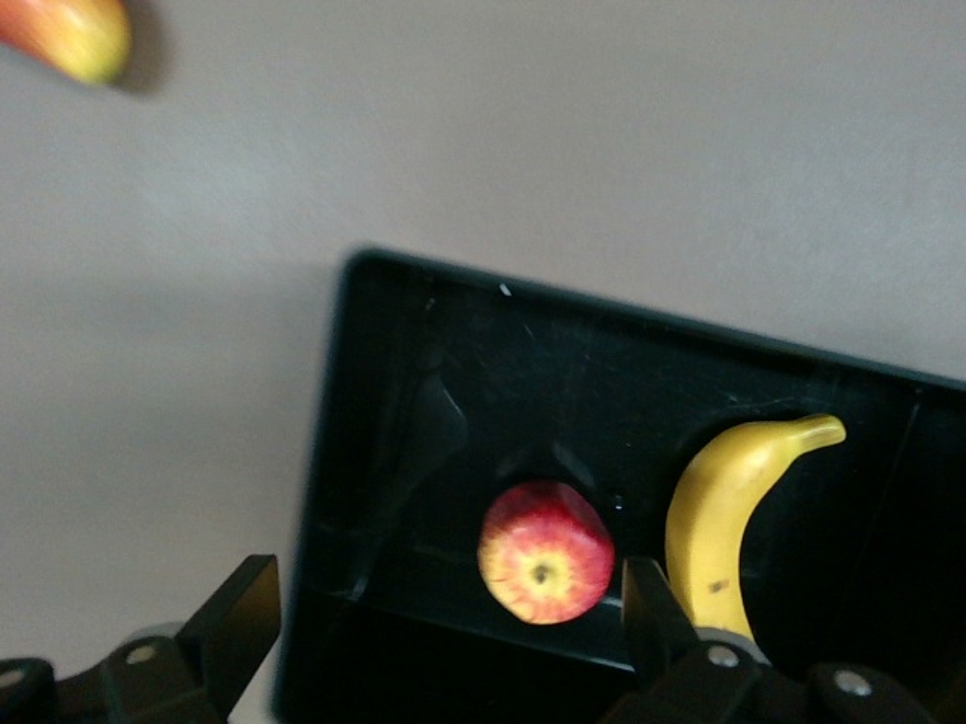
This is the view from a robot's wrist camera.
Picture this frame reflected across its horizontal center line. On which side of the apple, right or left, does the mango land? Answer: left
Would it be a mistake to describe the apple as being to the left of the mango in this photo? Answer: yes
